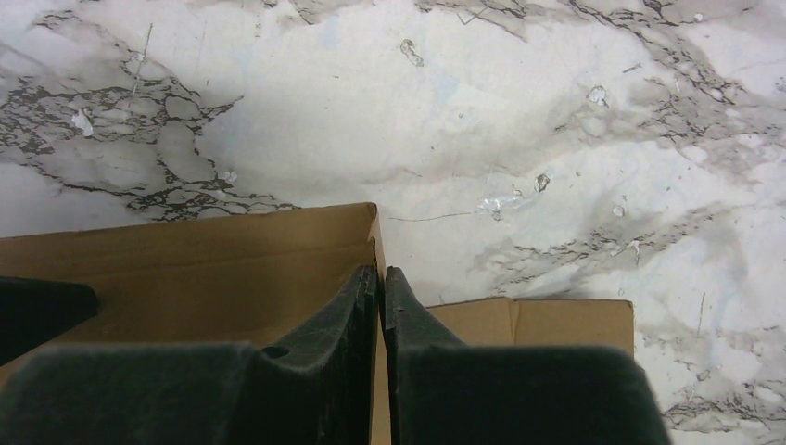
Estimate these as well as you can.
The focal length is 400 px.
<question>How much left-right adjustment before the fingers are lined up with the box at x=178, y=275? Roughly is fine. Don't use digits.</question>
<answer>eight centimetres left</answer>
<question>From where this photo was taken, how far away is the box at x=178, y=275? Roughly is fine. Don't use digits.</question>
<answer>sixteen centimetres</answer>
